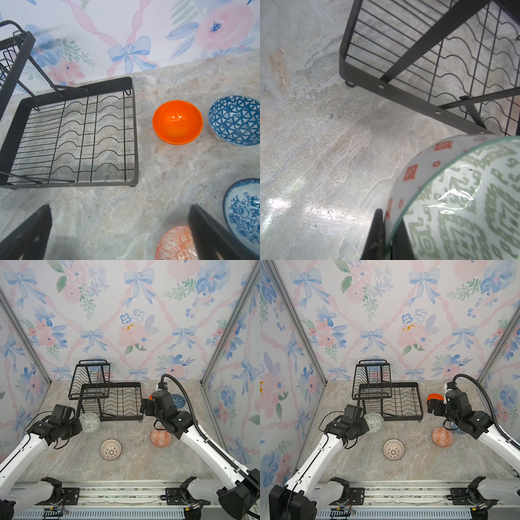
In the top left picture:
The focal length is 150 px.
Input: Tell me how far the end effector's fingertips are from the plain orange bowl @ (177,121).
Output: The gap is 32.6 cm.
Input: How far do the arm's fingertips sit from the blue geometric bowl @ (240,120)?
Output: Close to 39.2 cm.
